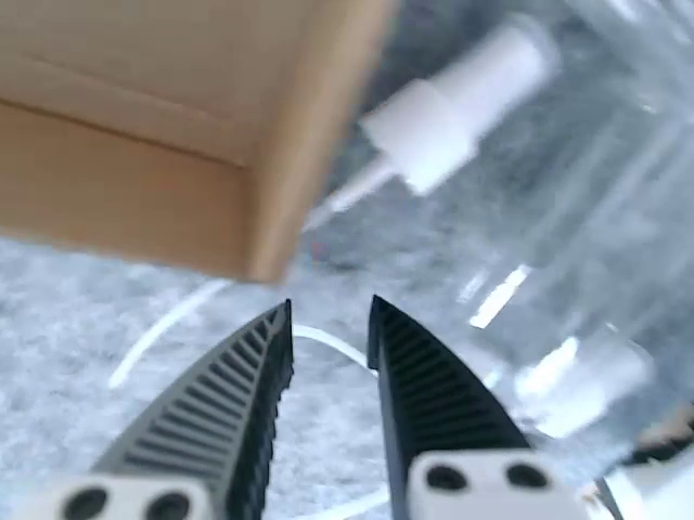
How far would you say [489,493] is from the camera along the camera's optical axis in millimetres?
71

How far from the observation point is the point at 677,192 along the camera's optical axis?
0.149 meters

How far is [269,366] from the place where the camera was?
0.362ft

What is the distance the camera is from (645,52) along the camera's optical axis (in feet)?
0.414

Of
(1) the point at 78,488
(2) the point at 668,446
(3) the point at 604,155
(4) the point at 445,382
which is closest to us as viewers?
(1) the point at 78,488

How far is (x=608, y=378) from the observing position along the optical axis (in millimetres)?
182

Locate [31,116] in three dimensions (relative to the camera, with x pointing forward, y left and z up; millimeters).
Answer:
(116, 74, 36)

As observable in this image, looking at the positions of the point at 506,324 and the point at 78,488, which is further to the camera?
the point at 506,324

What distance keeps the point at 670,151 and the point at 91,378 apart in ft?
0.644

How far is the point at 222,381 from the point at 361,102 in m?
0.076

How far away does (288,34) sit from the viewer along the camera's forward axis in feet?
0.378

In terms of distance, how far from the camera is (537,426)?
194mm

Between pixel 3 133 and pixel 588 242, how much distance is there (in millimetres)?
160

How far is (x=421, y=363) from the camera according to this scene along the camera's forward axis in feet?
0.350

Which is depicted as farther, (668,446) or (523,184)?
(668,446)

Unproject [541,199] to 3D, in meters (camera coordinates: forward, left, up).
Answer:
(0.145, -0.058, 0.020)

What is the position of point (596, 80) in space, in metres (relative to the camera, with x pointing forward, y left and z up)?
(0.129, -0.066, 0.049)

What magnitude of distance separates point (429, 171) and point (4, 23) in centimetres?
10.1

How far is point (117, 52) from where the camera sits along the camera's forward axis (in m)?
0.114

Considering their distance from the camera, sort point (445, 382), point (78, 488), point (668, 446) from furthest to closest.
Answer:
point (668, 446)
point (445, 382)
point (78, 488)

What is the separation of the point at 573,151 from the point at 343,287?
7.7cm

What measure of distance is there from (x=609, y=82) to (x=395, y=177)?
6.1 cm

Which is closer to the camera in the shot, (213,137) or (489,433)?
(489,433)
